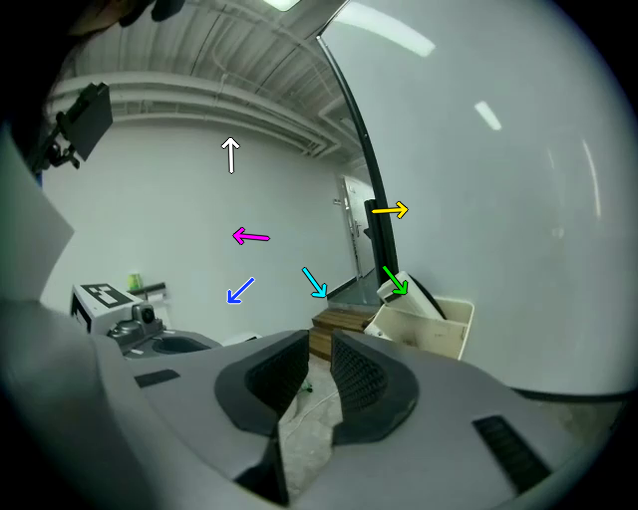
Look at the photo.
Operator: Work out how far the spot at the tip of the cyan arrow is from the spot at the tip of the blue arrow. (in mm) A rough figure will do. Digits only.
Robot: 1210
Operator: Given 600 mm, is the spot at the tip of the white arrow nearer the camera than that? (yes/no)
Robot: no
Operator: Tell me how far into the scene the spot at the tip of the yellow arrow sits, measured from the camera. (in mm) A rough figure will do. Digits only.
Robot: 206
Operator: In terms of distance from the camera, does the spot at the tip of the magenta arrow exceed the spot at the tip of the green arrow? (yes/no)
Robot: yes
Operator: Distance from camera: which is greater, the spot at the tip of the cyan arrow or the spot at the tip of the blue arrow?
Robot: spot at the tip of the cyan arrow
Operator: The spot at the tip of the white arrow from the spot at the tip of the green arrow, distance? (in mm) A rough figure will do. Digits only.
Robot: 1967
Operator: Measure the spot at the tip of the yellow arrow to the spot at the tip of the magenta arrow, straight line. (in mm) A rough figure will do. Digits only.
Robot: 1392
